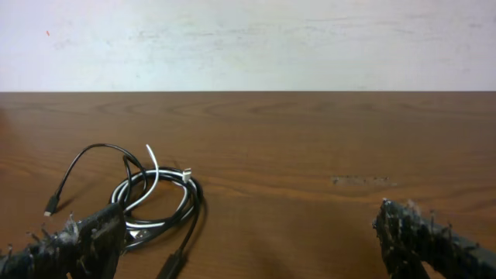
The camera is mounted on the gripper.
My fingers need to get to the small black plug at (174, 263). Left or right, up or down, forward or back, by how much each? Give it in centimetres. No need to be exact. 7 left; 15 down; 10 forward
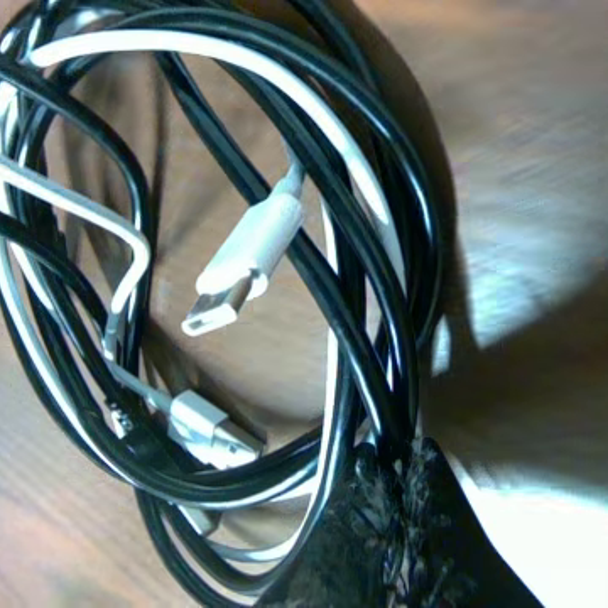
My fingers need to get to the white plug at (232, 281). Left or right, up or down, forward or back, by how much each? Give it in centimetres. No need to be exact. 2 left; 4 up; 1 forward
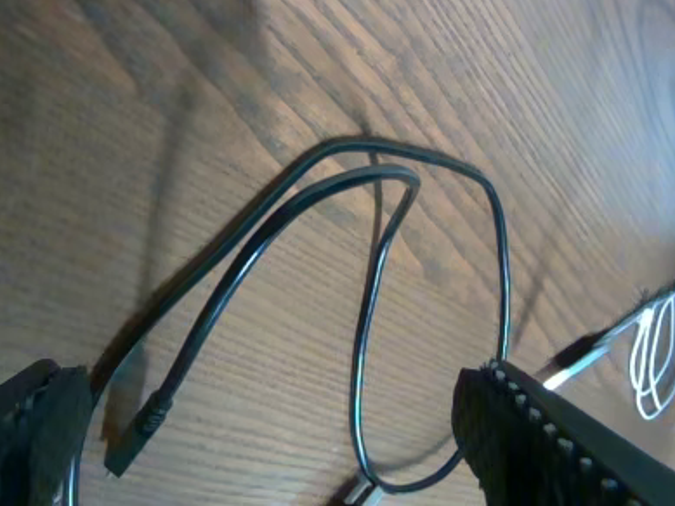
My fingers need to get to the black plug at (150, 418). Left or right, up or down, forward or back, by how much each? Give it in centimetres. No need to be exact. 4 left; 7 down; 5 forward
